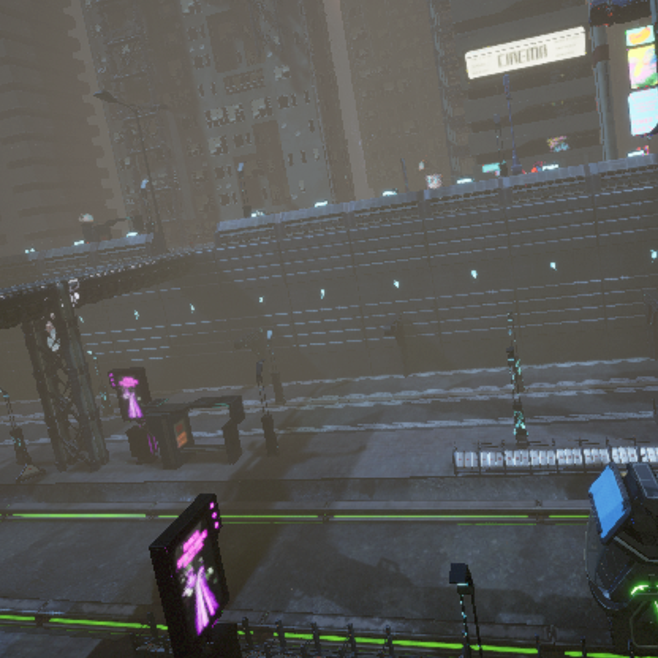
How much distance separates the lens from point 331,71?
56797 millimetres

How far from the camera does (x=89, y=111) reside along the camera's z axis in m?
72.6

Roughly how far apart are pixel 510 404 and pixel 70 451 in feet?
91.0

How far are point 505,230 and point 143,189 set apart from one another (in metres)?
32.8

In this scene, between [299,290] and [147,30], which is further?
[147,30]

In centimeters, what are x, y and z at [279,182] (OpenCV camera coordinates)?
(-564, -1762, 5910)

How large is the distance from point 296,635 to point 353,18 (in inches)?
2978

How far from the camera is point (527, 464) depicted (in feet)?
79.9

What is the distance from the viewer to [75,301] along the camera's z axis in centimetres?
3369

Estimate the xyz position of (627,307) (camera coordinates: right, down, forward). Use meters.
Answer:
(21.04, -1.58, 33.43)

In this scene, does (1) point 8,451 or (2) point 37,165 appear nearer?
(1) point 8,451

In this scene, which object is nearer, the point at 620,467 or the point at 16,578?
the point at 620,467

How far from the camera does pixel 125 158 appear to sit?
2375 inches

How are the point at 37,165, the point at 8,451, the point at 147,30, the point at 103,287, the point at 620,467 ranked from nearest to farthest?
1. the point at 620,467
2. the point at 103,287
3. the point at 8,451
4. the point at 147,30
5. the point at 37,165

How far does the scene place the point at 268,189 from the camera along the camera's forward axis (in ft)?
187

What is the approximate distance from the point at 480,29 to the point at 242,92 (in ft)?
84.4

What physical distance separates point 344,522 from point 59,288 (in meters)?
22.0

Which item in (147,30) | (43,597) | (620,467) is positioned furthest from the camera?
(147,30)

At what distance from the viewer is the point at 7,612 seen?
24.4 m

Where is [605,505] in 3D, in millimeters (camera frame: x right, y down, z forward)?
(8176, 5089, 14811)

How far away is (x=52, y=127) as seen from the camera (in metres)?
67.3

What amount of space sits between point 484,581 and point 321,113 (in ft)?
153

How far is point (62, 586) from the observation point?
2636 centimetres
